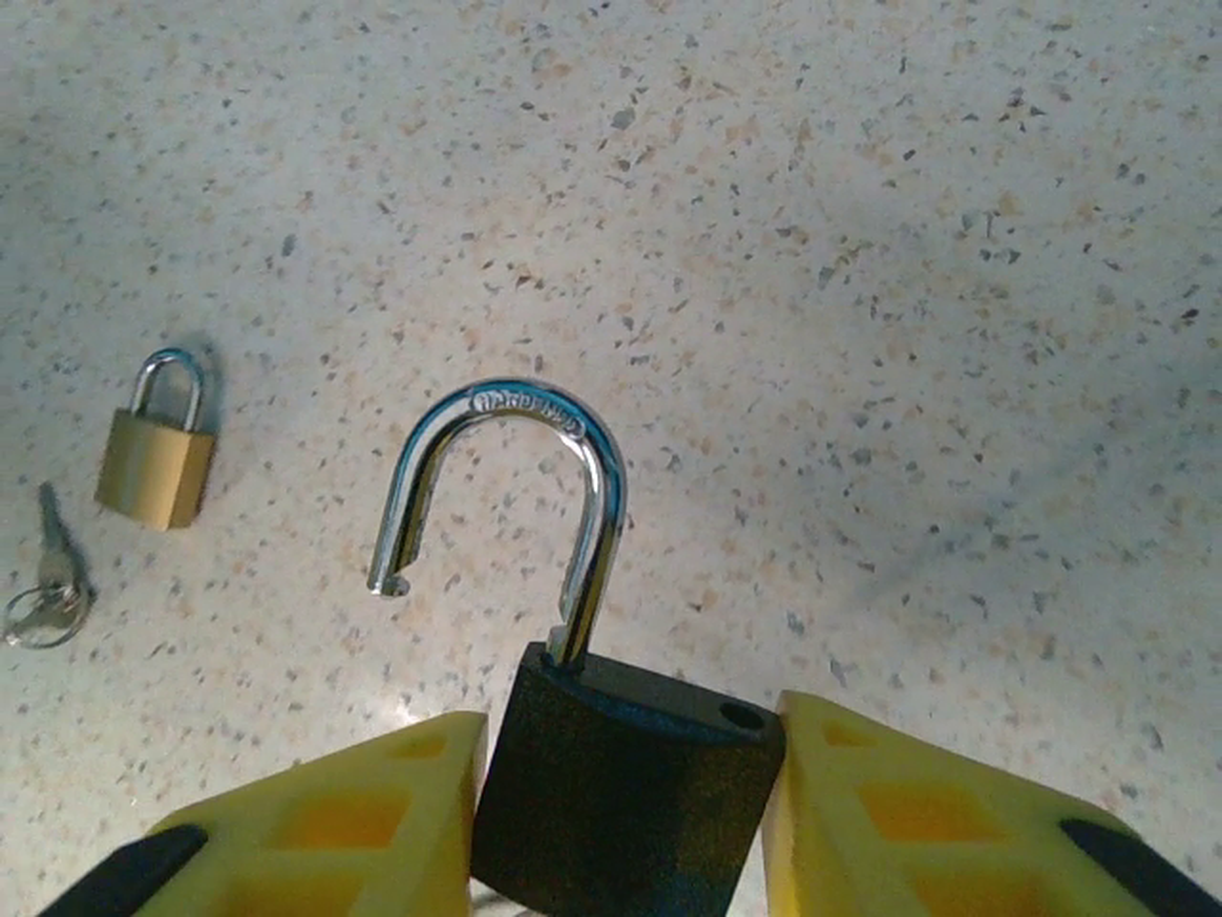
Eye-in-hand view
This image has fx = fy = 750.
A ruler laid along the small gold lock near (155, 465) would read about 0.04m.
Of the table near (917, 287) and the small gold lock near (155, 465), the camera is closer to the table.
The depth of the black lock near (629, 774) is 0.08m.
